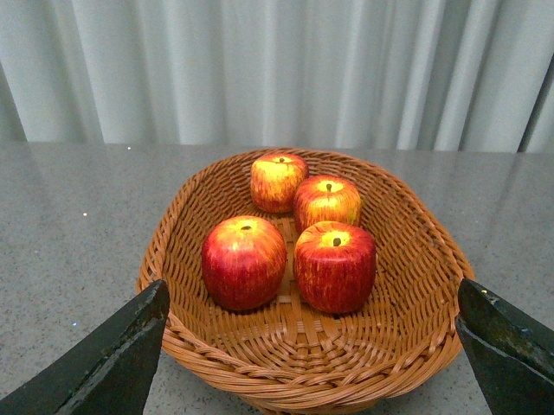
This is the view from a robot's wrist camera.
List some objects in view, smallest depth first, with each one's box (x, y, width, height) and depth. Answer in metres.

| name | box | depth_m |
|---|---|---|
| brown wicker basket | [137, 148, 337, 266] | 0.240 |
| red apple | [293, 221, 84, 93] | 0.247 |
| red apple | [202, 215, 85, 96] | 0.250 |
| red apple | [293, 175, 68, 59] | 0.324 |
| red apple | [250, 154, 58, 59] | 0.378 |
| white curtain | [0, 0, 554, 152] | 0.599 |

